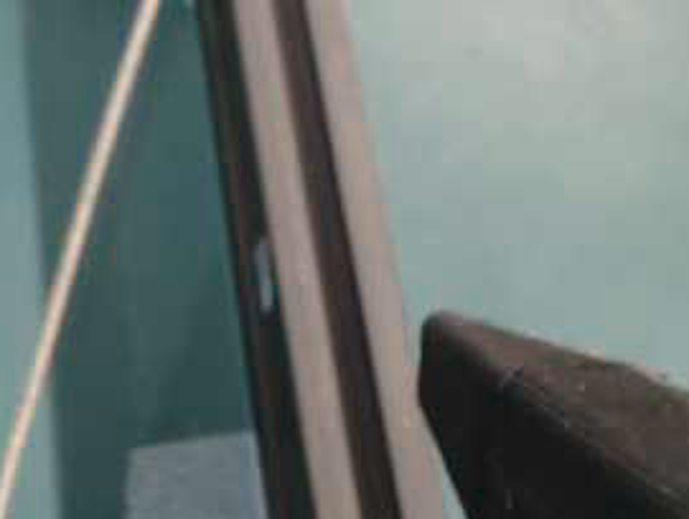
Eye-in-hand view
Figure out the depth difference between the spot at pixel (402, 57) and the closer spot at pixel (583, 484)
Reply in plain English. The additional distance from the camera to the spot at pixel (402, 57), beyond the spot at pixel (583, 484), is 8.0 inches.
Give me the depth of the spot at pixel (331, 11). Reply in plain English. The range from the camera to the spot at pixel (331, 11) is 10.8 inches.
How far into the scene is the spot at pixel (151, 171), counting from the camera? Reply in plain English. The z-distance from the camera to the spot at pixel (151, 171) is 11.4 inches.
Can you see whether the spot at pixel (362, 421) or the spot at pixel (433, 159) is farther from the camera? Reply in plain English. Of the spot at pixel (362, 421) and the spot at pixel (433, 159), the camera is farther from the spot at pixel (433, 159).
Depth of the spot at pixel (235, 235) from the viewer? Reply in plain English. Relative to the camera, the spot at pixel (235, 235) sits at a depth of 10.1 inches.
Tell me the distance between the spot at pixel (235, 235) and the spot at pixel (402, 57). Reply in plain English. As the crow flies, the spot at pixel (235, 235) to the spot at pixel (402, 57) is 3.2 inches.
